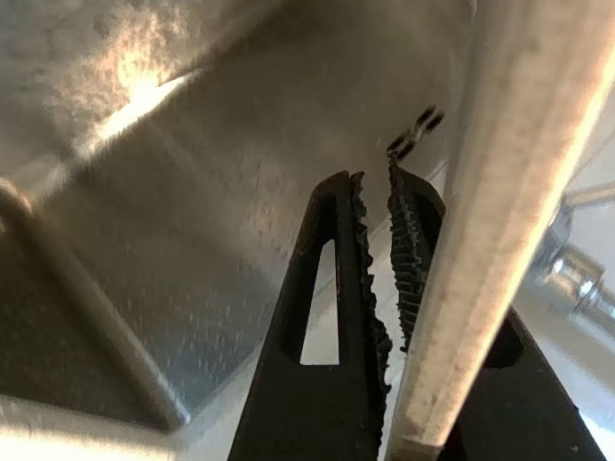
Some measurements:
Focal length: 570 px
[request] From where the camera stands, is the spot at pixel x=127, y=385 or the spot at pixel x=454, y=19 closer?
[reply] The spot at pixel x=127, y=385, it seems.
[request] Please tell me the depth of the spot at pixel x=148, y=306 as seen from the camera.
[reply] About 0.383 metres.
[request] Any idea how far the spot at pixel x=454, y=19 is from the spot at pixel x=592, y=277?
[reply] Around 0.217 metres, point to point.
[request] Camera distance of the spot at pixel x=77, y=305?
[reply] About 0.379 metres from the camera.
